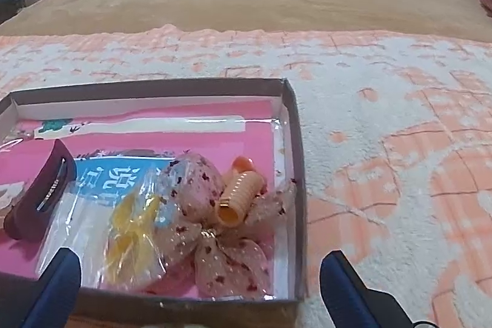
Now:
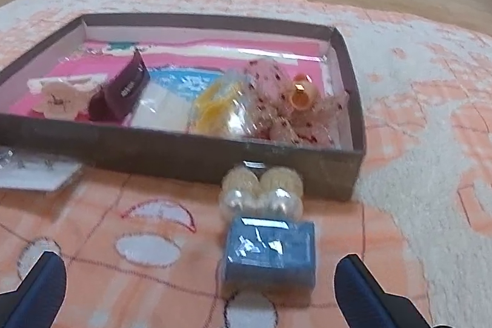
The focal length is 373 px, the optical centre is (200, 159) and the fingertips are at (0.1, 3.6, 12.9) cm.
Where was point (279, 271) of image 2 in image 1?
out of view
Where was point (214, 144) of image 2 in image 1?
[118, 300]
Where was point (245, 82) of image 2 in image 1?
[167, 187]
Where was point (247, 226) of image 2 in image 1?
out of view
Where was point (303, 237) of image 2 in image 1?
out of view
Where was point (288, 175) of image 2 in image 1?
out of view
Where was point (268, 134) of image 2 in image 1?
[192, 261]
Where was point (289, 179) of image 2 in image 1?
out of view
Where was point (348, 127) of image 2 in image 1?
[288, 243]
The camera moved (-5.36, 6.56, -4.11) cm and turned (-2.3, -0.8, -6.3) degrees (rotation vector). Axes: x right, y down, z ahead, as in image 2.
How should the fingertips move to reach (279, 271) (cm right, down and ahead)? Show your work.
Same point in image 1: out of view, so can't triangulate
Depth ~ 15.9 cm
Right of the camera ~ 3.6 cm
Down from the camera ~ 5.0 cm
From the fingertips = (right, down, depth) - fingertips = (3.6, 5.0, 15.9) - (0.1, 3.6, 12.9) = (3.5, 1.4, 3.0) cm
Between the fingers? no
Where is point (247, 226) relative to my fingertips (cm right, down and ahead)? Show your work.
Same point in image 1: out of view, so can't triangulate
Depth ~ 17.6 cm
Right of the camera = (x - centre x) * depth / focal length = (247 - 200) * 17.6 / 373 = 2.2 cm
Down from the camera = (y - centre y) * depth / focal length = (226 - 159) * 17.6 / 373 = 3.2 cm
From the fingertips = (right, down, depth) - fingertips = (2.2, 3.2, 17.6) - (0.1, 3.6, 12.9) = (2.1, -0.4, 4.7) cm
Between the fingers? no
